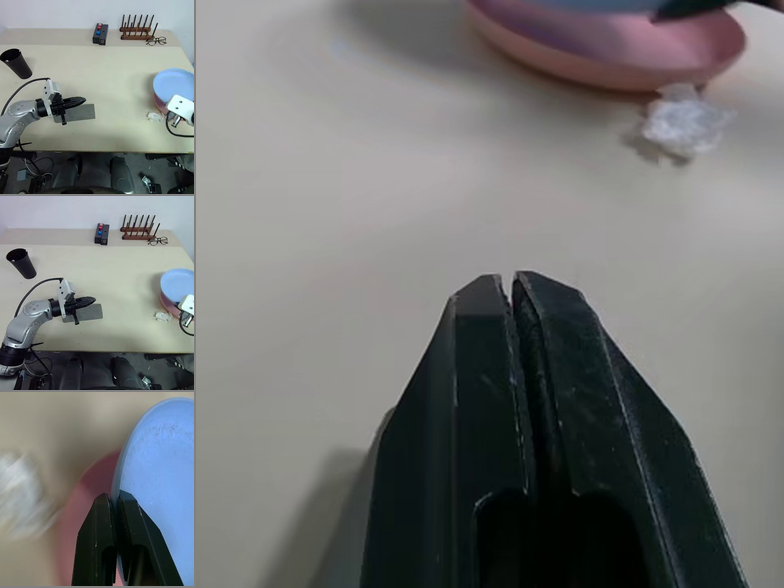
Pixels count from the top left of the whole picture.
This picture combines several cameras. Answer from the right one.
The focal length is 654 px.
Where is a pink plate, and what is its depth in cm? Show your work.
Location: (612, 40)
Edge pixels: (472, 23), (735, 61)
Span in pixels = sqrt((735 - 472)**2 + (61 - 23)**2) = 266 px
Physical span ~ 15.3 cm
Depth = focal length * physical span / span in pixels = 654 * 15.3 / 266 = 37.6 cm
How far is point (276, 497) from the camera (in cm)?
17.1
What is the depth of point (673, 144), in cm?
33.4
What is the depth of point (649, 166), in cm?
32.1
